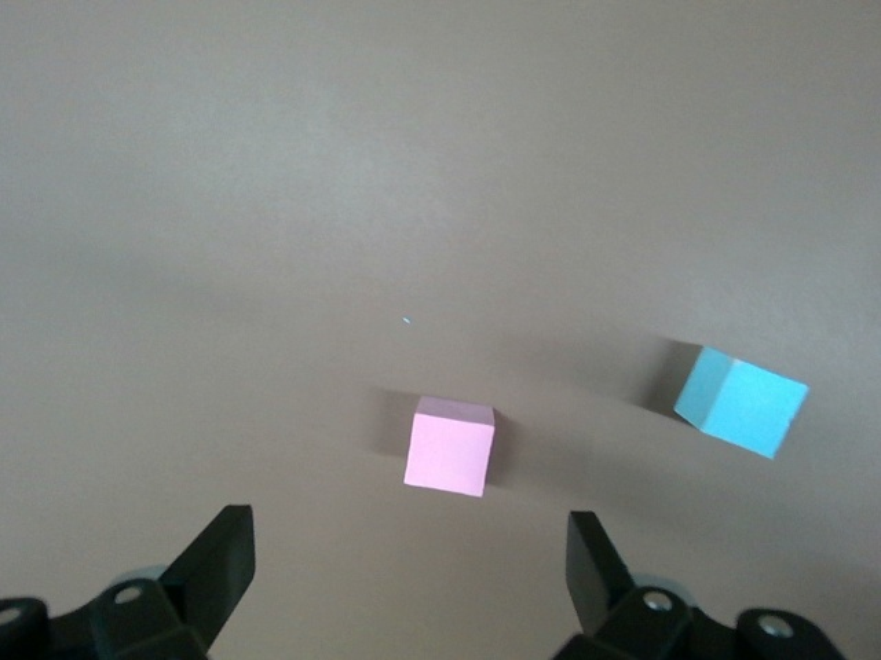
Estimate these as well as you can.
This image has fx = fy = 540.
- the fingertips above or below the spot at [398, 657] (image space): above
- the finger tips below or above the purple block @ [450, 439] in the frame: below
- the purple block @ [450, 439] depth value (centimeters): 42.0
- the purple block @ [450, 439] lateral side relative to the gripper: right
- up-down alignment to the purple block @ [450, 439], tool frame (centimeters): down 4.2
